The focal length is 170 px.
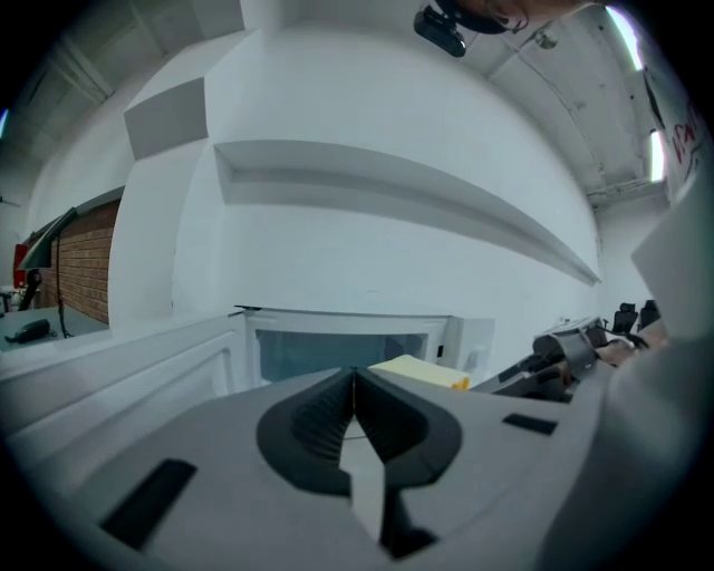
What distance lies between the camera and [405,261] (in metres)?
0.633

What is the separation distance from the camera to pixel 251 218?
0.519 meters

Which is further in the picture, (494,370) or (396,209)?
(494,370)

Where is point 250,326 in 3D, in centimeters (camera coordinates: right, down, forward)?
(-15.0, 5.8, 21.2)

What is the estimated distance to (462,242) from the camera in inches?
27.28

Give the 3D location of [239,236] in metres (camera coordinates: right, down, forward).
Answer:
(-0.413, -0.172, 0.511)

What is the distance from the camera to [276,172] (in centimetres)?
53.3

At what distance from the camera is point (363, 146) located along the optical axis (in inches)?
17.06

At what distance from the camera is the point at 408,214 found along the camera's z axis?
63.8cm

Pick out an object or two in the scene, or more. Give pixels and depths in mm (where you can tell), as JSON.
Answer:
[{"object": "food", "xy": [420, 371]}, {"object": "microwave", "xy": [334, 348], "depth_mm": 491}]

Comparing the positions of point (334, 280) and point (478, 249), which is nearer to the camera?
point (334, 280)

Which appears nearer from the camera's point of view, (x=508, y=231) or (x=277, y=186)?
(x=277, y=186)

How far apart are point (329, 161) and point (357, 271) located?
1.329 feet

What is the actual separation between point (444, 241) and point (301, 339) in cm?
67.9

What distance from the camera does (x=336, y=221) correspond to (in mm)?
580

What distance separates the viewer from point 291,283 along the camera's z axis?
1.803 feet

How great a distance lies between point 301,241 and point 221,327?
0.452 metres

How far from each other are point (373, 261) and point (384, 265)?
0.150ft
